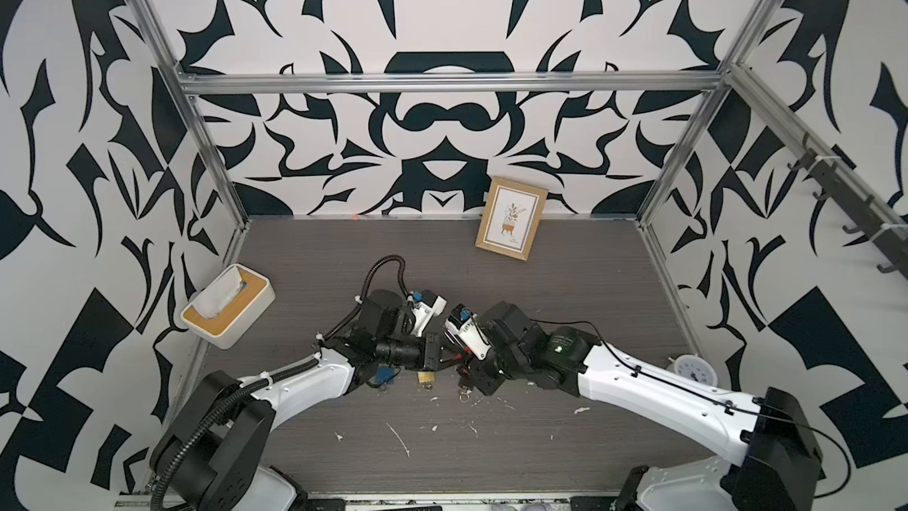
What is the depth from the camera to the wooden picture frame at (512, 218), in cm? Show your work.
Physical size ≈ 20.1 cm
Edge pixels: (502, 255), (521, 182)
Apparent size = sqrt((521 - 502)^2 + (255 - 182)^2) = 75 px
Focal length ≈ 430 px
Distance from the camera = focal length * physical size / apparent size = 430 * 20.1 / 75 = 115.2 cm
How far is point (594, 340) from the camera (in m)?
0.56
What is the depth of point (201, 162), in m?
1.09
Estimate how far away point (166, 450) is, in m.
0.45
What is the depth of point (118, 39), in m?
0.79
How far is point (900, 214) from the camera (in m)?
0.61
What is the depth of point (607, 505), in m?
0.77
